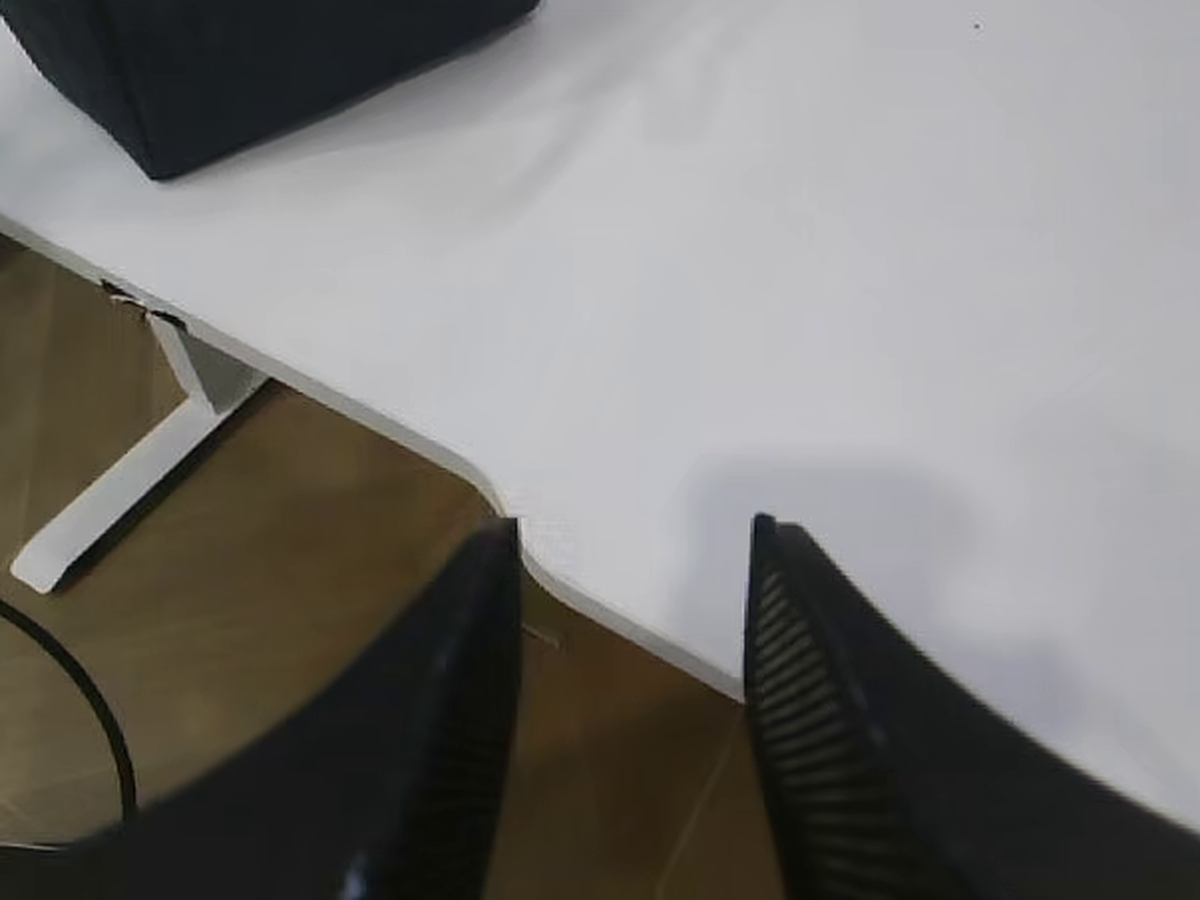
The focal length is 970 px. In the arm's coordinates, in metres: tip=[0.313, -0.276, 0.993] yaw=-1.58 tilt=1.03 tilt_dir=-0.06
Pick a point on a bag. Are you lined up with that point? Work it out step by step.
Bag: pixel (196, 48)
Spot straight below the gripper: (564, 866)
Error right in the image: about -0.167 m
Error up in the image: about 0.318 m
Image right, in the arm's axes = (cos(yaw), sin(yaw)) = (cos(-1.58), sin(-1.58)) = (-0.009, -1.000)
Image up, in the arm's axes = (-sin(yaw), cos(yaw)) = (1.000, -0.009)
Move = error right * image right + error up * image up = -0.167 * (-0.009, -1.000) + 0.318 * (1.000, -0.009) = (0.320, 0.164) m
New position = tip + move = (0.313, -0.276) + (0.320, 0.164) = (0.633, -0.112) m
Distance to move = sqrt(0.320^2 + 0.164^2) = 0.360 m
Lined up (within 0.02 m)? 0.360 >= 0.02, so no
